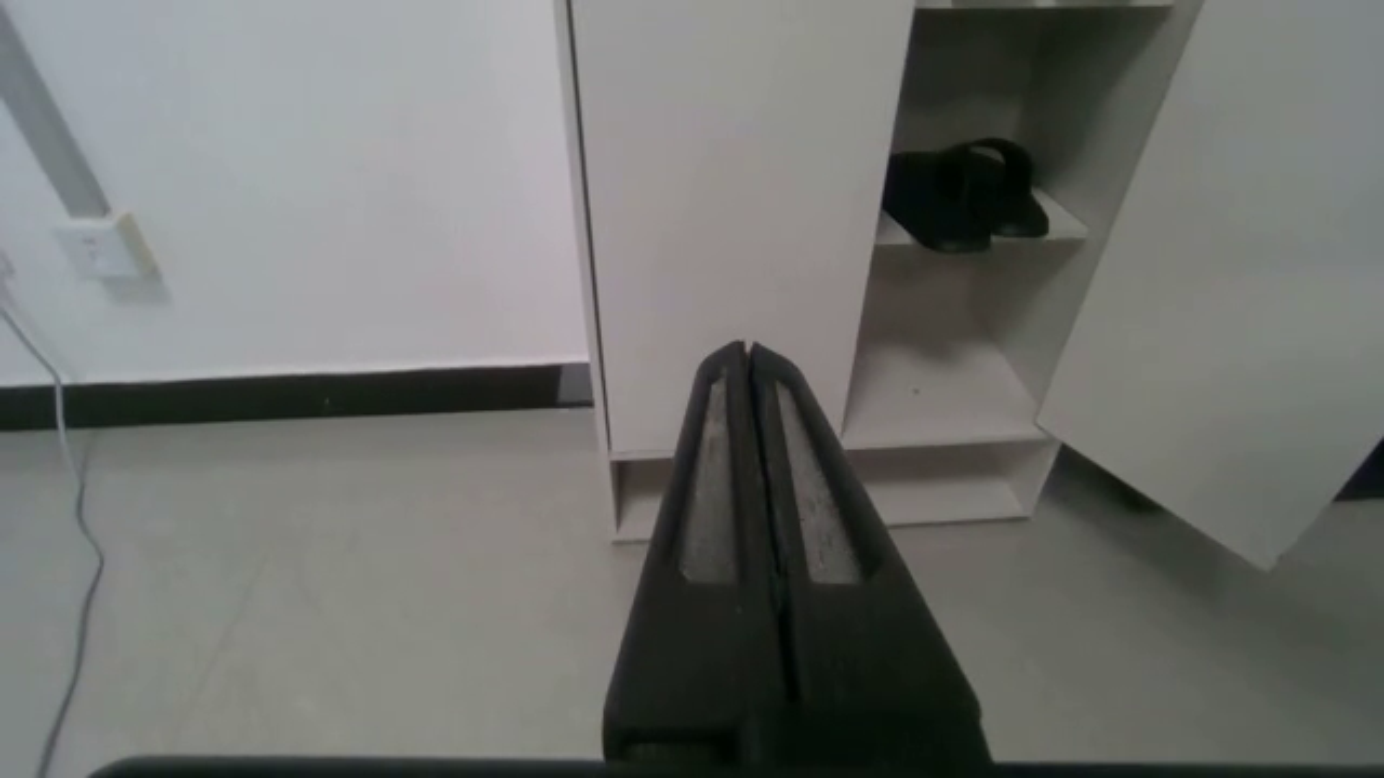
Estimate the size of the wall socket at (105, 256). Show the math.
Physical span ≈ 6.7 cm
Edge pixels: (100, 220), (108, 277)
Span in pixels = √((108 - 100)² + (277 - 220)²) = 58 px
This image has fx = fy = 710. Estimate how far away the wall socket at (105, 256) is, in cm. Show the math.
Depth = focal length · physical span / span in pixels = 710 · 6.7 / 58 = 82.0 cm
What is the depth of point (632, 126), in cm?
52.3
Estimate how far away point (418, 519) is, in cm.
85.8
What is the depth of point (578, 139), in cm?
52.0
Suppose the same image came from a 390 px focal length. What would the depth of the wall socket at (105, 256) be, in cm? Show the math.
Depth = focal length · physical span / span in pixels = 390 · 6.7 / 58 = 45.1 cm
